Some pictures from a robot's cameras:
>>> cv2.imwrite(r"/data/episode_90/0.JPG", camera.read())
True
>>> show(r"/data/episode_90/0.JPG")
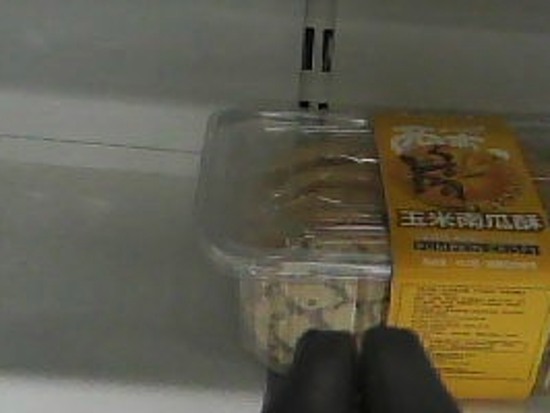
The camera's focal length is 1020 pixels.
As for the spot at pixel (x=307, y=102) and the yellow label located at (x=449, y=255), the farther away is the spot at pixel (x=307, y=102).
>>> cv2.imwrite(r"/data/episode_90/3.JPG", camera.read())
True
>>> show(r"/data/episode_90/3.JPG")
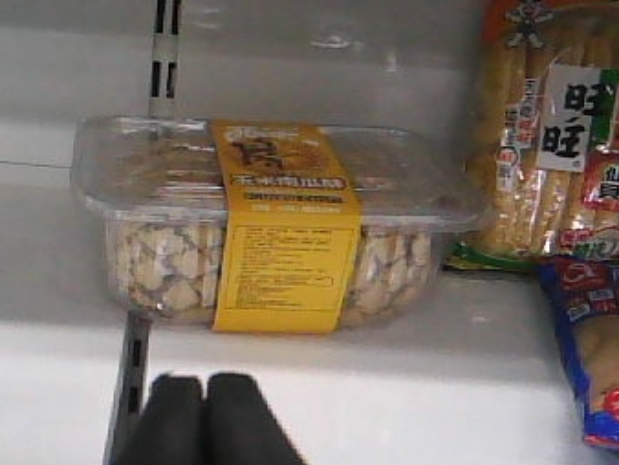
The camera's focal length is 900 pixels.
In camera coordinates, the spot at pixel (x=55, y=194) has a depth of 684 mm.
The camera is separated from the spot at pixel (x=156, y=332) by 523 mm.
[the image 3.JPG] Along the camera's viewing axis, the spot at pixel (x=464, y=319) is 590 mm out.
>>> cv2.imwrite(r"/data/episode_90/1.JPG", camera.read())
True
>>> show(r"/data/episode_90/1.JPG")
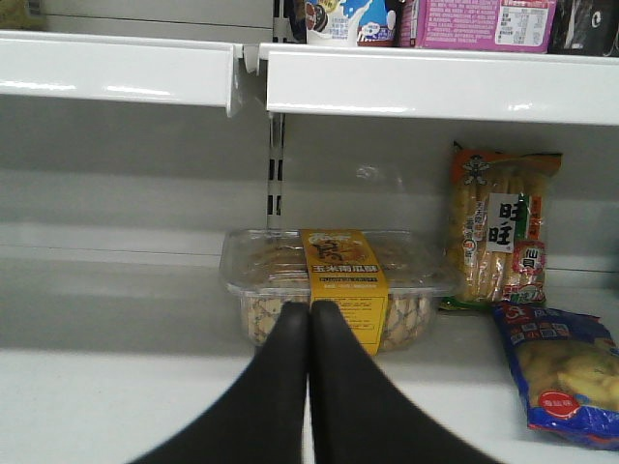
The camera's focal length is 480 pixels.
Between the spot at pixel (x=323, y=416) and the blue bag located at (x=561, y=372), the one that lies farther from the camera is the blue bag located at (x=561, y=372).
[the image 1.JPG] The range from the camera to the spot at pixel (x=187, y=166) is 627 mm.
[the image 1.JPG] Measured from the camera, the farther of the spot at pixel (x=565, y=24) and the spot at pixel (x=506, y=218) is the spot at pixel (x=506, y=218).
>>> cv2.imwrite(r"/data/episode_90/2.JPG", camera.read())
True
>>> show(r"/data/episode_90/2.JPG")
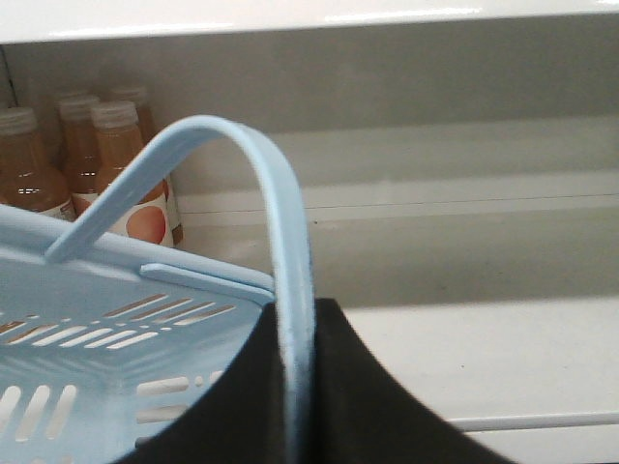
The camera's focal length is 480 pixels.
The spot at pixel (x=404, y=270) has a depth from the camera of 530 mm.
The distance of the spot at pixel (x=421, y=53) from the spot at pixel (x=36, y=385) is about 506 mm.
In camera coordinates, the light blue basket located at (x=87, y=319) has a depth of 228 mm.
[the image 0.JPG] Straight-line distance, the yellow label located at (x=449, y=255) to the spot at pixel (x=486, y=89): 214 mm.
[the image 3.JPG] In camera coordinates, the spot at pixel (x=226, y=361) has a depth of 506 mm.
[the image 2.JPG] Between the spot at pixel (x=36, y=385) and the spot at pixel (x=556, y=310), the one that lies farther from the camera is the spot at pixel (x=556, y=310).
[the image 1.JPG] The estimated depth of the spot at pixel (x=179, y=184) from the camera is 635 mm.
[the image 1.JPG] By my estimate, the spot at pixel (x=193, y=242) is 664 mm from the camera.
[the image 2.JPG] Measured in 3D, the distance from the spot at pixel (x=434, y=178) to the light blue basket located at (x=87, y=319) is 506 mm.
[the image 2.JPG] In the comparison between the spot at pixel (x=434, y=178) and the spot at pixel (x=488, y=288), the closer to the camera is the spot at pixel (x=488, y=288).
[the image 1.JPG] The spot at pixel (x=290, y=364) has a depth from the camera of 85 mm.
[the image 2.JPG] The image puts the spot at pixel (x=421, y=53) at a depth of 573 mm.
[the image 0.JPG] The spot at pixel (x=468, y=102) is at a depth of 623 mm.
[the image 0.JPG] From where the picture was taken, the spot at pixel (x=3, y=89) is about 658 mm away.
